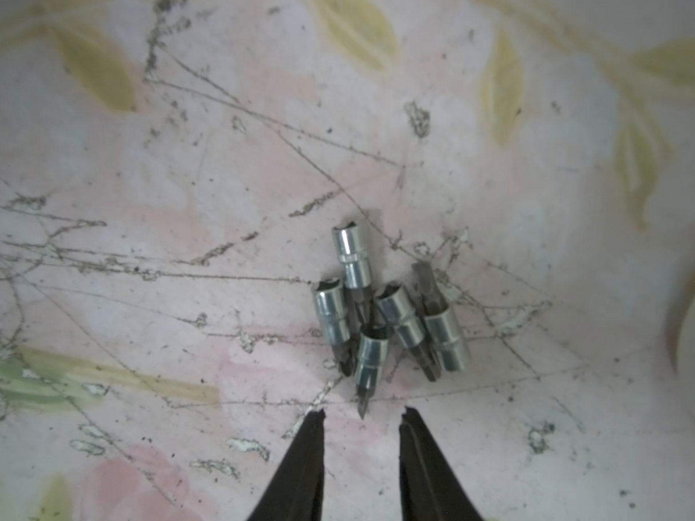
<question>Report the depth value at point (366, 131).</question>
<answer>8.7 cm</answer>
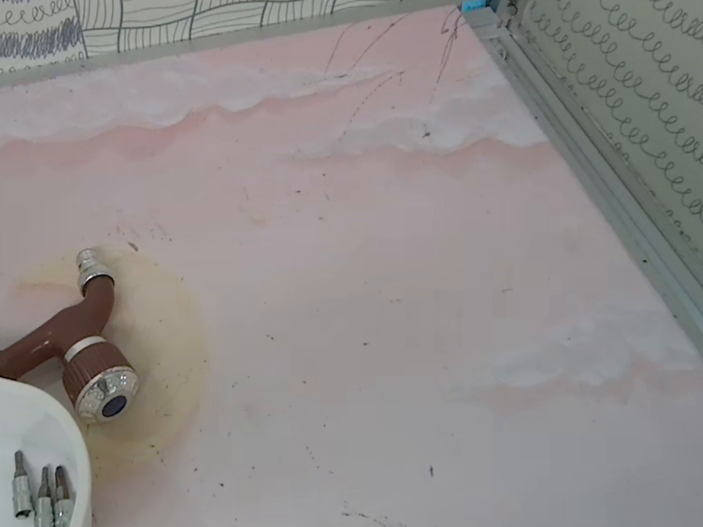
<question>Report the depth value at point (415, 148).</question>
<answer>48.2 cm</answer>
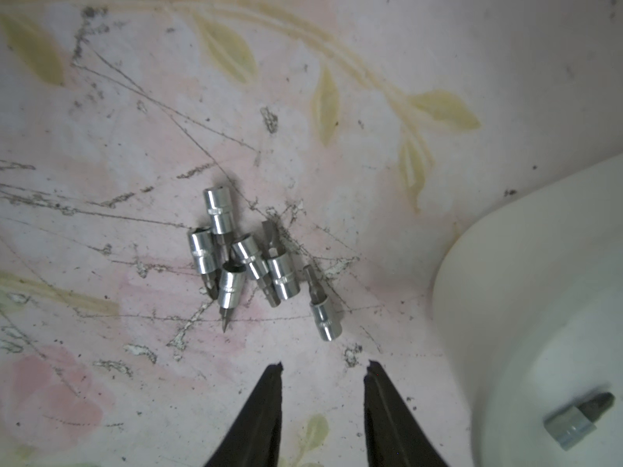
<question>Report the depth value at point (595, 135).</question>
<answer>9.9 cm</answer>
